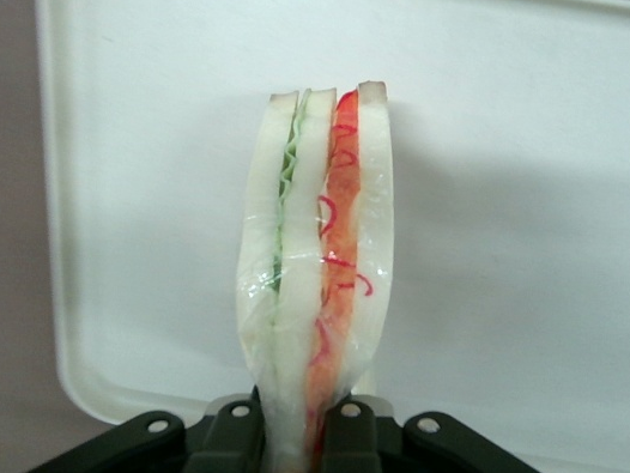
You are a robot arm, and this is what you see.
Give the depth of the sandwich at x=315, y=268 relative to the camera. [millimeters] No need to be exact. 136
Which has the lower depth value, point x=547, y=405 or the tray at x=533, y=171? tray at x=533, y=171
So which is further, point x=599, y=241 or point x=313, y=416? point x=599, y=241
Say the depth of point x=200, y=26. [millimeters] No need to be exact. 220
